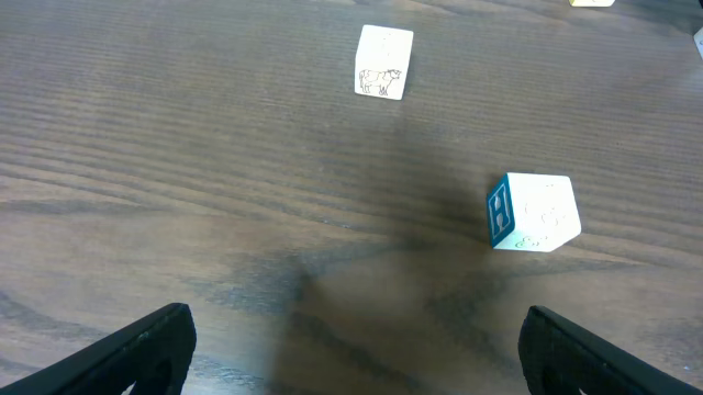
(1) If the photo were cut vertically halfway between the cow drawing and the cube seen at (531,202), would the cube seen at (531,202) be on the left or right piece?
Solution: right
(2) Someone behind the camera is looking at the cow drawing. Which way should they turn their head to see the cube seen at (531,202), right or left?
Solution: right
